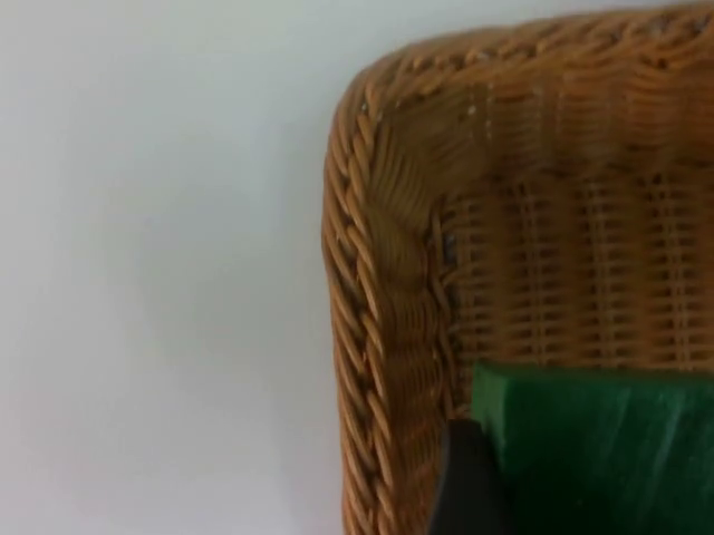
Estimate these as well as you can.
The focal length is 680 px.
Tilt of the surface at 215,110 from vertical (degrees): 90°
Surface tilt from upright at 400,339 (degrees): 16°
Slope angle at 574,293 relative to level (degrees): 1°
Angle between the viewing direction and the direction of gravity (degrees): 9°
